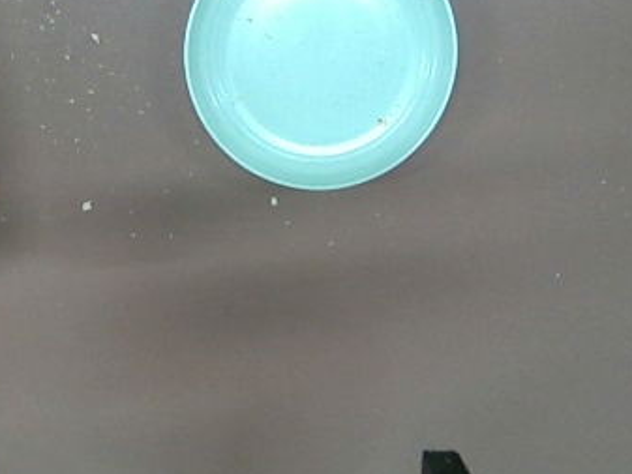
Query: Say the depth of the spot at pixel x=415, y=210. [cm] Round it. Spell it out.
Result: fifty-nine centimetres
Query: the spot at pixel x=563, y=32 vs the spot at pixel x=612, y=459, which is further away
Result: the spot at pixel x=612, y=459
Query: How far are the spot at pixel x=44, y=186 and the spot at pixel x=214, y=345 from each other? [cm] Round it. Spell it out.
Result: nineteen centimetres
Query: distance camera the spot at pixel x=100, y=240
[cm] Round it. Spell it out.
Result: fifty-eight centimetres
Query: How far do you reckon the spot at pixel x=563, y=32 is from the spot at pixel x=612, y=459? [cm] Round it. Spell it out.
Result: thirty-seven centimetres
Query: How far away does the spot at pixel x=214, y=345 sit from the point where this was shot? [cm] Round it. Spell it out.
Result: sixty-two centimetres
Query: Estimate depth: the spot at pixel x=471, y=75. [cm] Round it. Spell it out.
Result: fifty-six centimetres
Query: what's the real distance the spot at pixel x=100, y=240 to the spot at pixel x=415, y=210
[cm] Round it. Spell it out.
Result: twenty-six centimetres
